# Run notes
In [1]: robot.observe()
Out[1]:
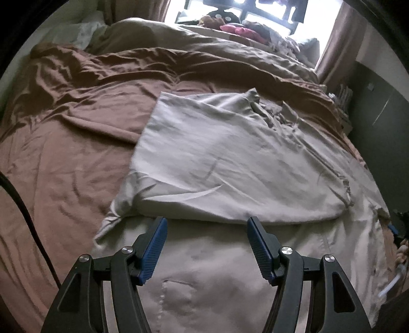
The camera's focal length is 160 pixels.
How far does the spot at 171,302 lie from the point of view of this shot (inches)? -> The spot at 171,302 sits about 4.5 inches away.
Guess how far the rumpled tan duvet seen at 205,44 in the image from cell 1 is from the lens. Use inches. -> Estimated at 23.1 inches.
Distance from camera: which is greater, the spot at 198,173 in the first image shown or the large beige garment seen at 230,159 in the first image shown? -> I'd go with the large beige garment seen at 230,159 in the first image shown.
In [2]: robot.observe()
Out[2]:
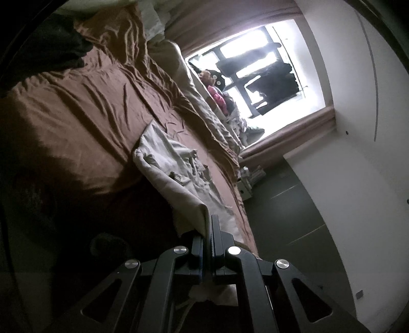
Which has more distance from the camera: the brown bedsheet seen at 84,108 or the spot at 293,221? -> It would be the spot at 293,221.
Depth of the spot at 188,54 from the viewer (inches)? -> Somewhere near 51.2 inches.
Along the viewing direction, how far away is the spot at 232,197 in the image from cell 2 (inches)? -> I'd say 42.2 inches.
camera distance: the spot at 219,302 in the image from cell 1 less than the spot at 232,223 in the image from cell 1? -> Yes
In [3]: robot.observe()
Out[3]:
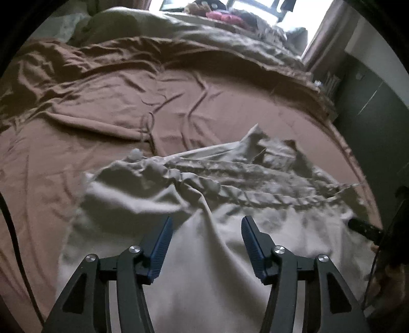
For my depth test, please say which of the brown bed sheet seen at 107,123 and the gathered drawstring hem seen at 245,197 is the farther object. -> The brown bed sheet sits farther back.
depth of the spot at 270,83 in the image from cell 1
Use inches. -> The camera is 19.1 inches from the spot at 270,83 in the image from cell 1.
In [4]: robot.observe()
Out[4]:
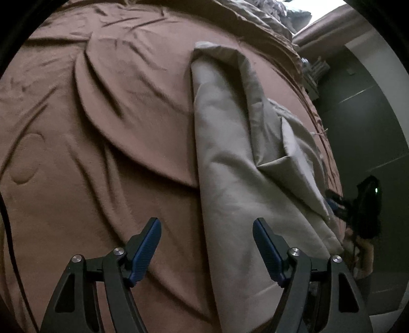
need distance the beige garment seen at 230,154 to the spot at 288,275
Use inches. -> Around 4.4 inches, point to point.
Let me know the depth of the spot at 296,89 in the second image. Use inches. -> That's 72.8 inches.
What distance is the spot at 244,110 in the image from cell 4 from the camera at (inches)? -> 6.8 inches or so.
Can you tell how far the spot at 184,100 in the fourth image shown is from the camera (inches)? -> 7.2 inches, roughly.
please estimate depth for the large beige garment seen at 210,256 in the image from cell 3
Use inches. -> I'd say 5.7 inches.
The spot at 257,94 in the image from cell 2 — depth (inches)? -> I'd say 83.1 inches.
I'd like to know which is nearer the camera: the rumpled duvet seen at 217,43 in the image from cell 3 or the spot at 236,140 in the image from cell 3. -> The spot at 236,140 in the image from cell 3 is in front.
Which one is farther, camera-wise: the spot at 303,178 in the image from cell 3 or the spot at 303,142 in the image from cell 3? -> The spot at 303,142 in the image from cell 3.
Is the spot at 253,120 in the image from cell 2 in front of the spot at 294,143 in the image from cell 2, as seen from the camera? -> No
